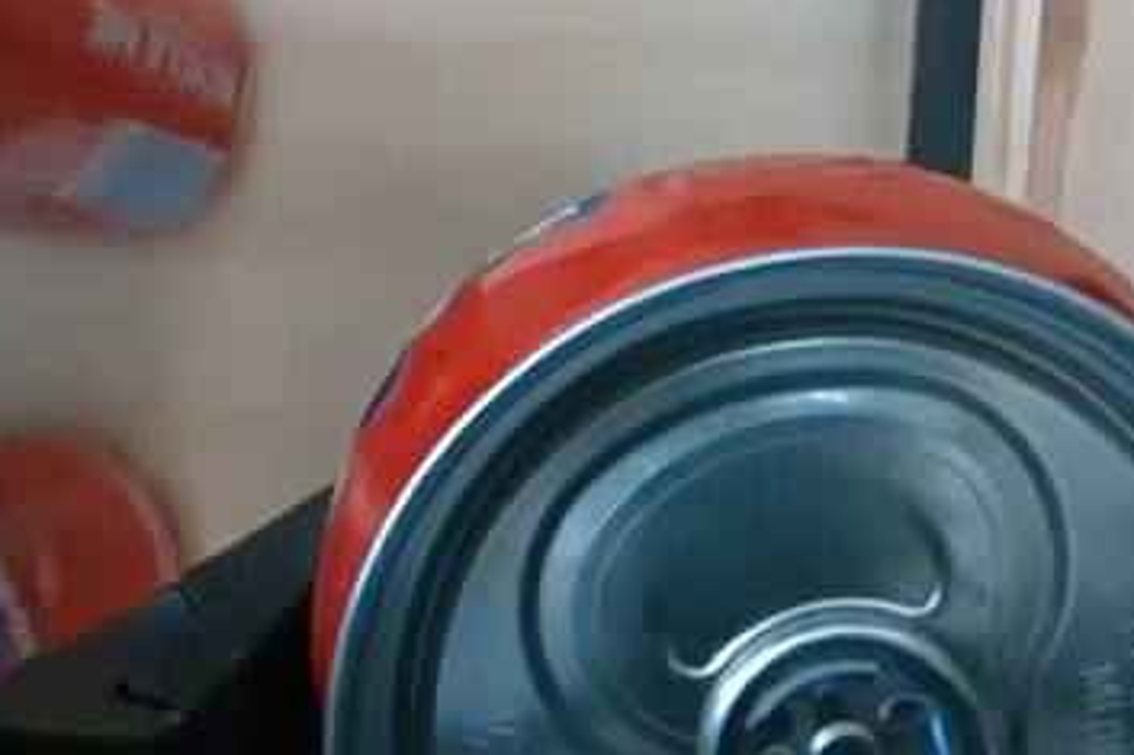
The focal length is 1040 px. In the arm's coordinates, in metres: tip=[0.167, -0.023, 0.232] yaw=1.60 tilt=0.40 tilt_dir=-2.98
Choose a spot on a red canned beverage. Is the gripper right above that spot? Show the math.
Red canned beverage: pixel (836, 534)
Where the gripper would land: (745, 502)
Offset right in the image ≈ 0.005 m
Offset up in the image ≈ 0.003 m
Image right, in the arm's axes = (cos(yaw), sin(yaw)) = (cos(1.60), sin(1.60)) = (-0.029, 1.000)
Image up, in the arm's axes = (-sin(yaw), cos(yaw)) = (-1.000, -0.029)
Move = offset right × image right + offset up × image up = 0.005 × (-0.029, 1.000) + 0.003 × (-1.000, -0.029) = (-0.003, 0.005) m
Goal = tip + move = (0.167, -0.023) + (-0.003, 0.005) = (0.164, -0.018) m
Distance to move = √((-0.003)² + 0.005²) = 0.006 m
Lined up (within 0.02 m)? 0.006 < 0.02, so yes
